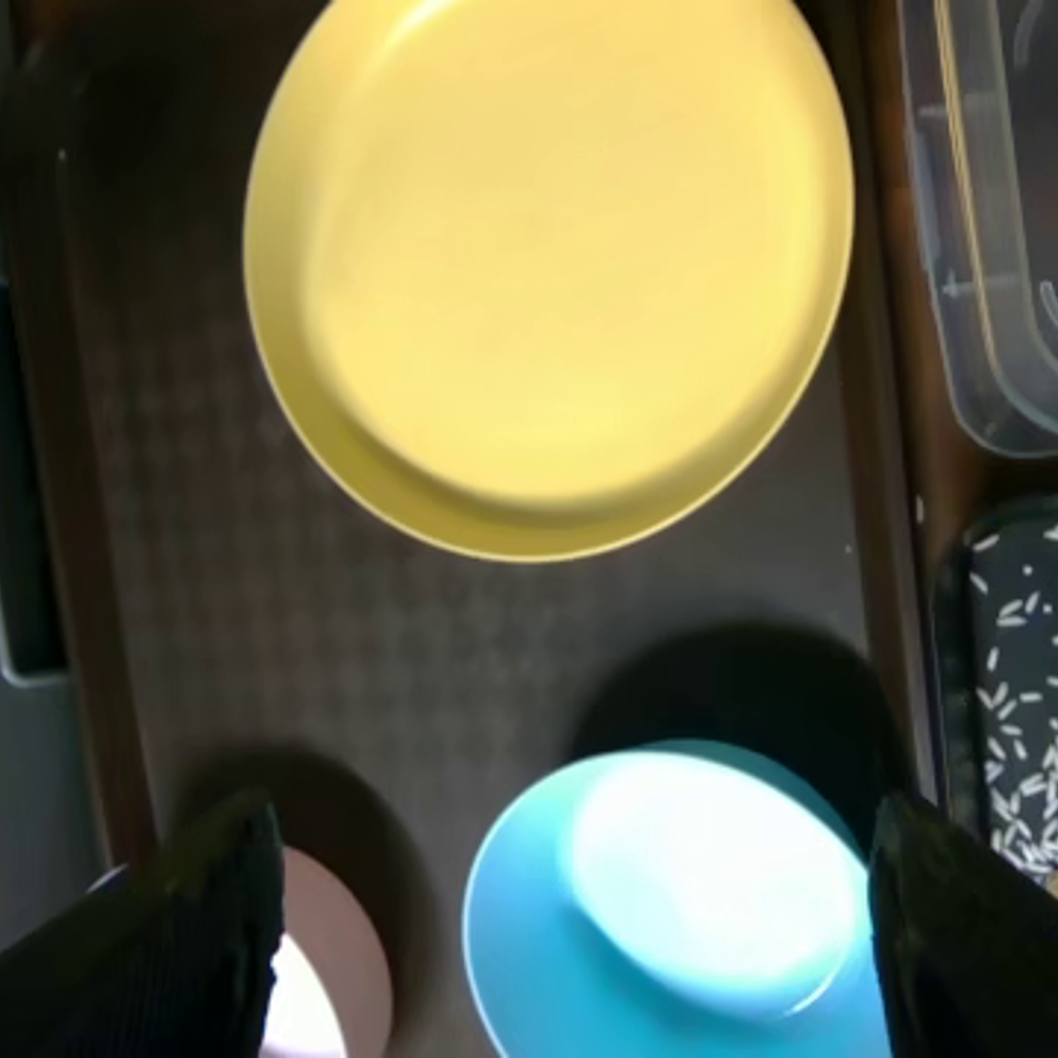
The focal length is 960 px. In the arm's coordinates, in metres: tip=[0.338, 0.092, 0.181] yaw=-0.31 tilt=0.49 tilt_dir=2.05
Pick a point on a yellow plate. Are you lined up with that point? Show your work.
Yellow plate: pixel (551, 192)
Spot straight below the gripper: (803, 593)
Error right in the picture ≈ -0.075 m
Error up in the picture ≈ 0.116 m
Picture right, in the arm's axes = (cos(yaw), sin(yaw)) = (cos(-0.31), sin(-0.31)) = (0.952, -0.305)
Picture up, in the arm's axes = (-sin(yaw), cos(yaw)) = (0.305, 0.952)
Move = error right * picture right + error up * picture up = -0.075 * (0.952, -0.305) + 0.116 * (0.305, 0.952) = (-0.036, 0.133) m
Goal = tip + move = (0.338, 0.092) + (-0.036, 0.133) = (0.302, 0.225) m
Length of the move = sqrt((-0.036)^2 + 0.133^2) = 0.138 m
Lined up (within 0.02 m)? 0.138 >= 0.02, so no
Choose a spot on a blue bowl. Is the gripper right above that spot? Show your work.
Blue bowl: pixel (668, 927)
Spot straight below the gripper: (803, 593)
Error right in the picture ≈ -0.037 m
Error up in the picture ≈ -0.106 m
Picture right, in the arm's axes = (cos(yaw), sin(yaw)) = (cos(-0.31), sin(-0.31)) = (0.952, -0.305)
Picture up, in the arm's axes = (-sin(yaw), cos(yaw)) = (0.305, 0.952)
Move = error right * picture right + error up * picture up = -0.037 * (0.952, -0.305) + (-0.106) * (0.305, 0.952) = (-0.068, -0.090) m
Goal = tip + move = (0.338, 0.092) + (-0.068, -0.090) = (0.270, 0.002) m
Length of the move = sqrt((-0.068)^2 + (-0.090)^2) = 0.113 m
Lined up (within 0.02 m)? 0.113 >= 0.02, so no
